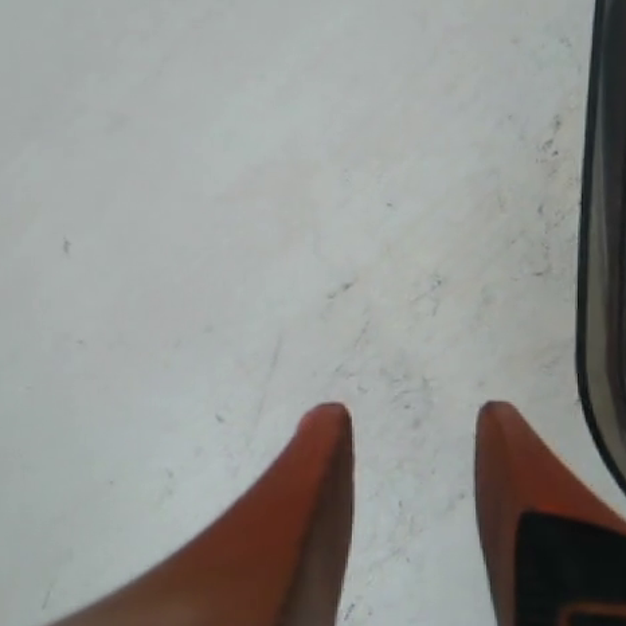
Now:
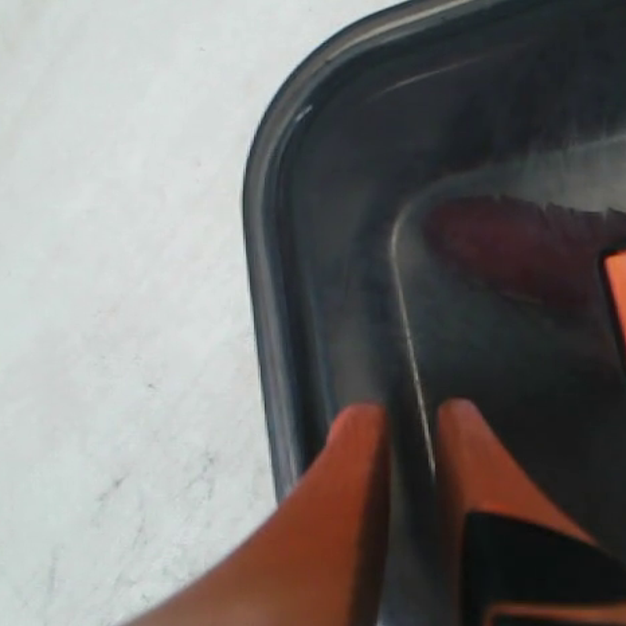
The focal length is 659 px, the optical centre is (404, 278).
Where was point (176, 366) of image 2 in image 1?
[417, 190]
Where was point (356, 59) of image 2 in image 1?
out of view
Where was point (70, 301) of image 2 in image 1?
[321, 114]
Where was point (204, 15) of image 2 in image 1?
out of view
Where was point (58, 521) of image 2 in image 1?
[287, 311]
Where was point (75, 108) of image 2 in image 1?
out of view
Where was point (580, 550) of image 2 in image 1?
on the gripper
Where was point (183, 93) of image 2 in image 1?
out of view
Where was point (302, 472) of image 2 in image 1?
on the gripper
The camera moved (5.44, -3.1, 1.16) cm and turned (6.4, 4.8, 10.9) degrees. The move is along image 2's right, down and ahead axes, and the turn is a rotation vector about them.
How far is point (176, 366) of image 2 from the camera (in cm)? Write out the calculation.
Match in image 1: (417, 190)
Lens distortion: small
With the camera's turn undone = (417, 190) rotated by (-6.4, -4.8, -10.9) degrees = (352, 268)
Parallax in x = 352 - 176 = 176 px
Pixels from centre = 352 - 404 = -52 px
Depth = (focal length * move right - pixels from centre * move ahead) / parallax = (659 * 5.44 - (-52) * 1.16) / 176 = (3584.96 - (-60.32)) / 176 = 3645.28 / 176 = 20.7 cm
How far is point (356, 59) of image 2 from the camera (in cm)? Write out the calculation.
Match in image 1: out of view, so can't triangulate
Depth by eye ≈ 14.2 cm
